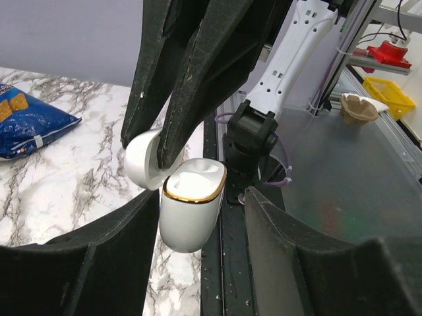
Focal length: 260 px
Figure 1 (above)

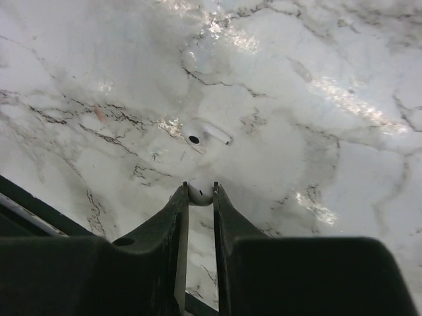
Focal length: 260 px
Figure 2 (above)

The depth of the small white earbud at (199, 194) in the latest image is 14.3 cm.
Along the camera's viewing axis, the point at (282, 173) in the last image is 16.9 cm out.
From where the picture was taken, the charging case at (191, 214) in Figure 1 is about 9.4 cm away.
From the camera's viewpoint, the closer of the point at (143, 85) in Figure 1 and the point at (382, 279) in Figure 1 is the point at (382, 279) in Figure 1.
